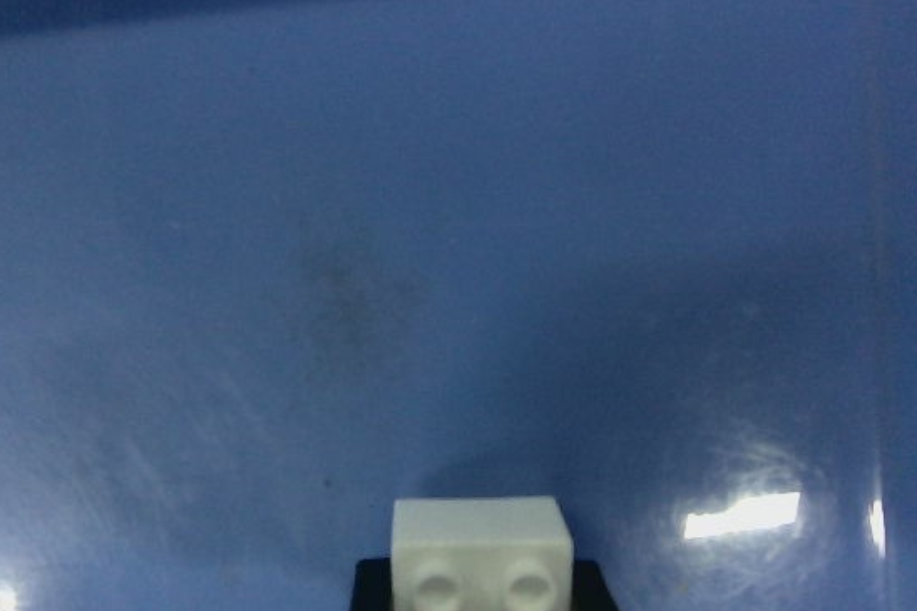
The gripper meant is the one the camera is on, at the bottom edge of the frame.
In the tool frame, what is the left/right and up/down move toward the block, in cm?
left: 0.2 centimeters, then up: 1.6 centimeters

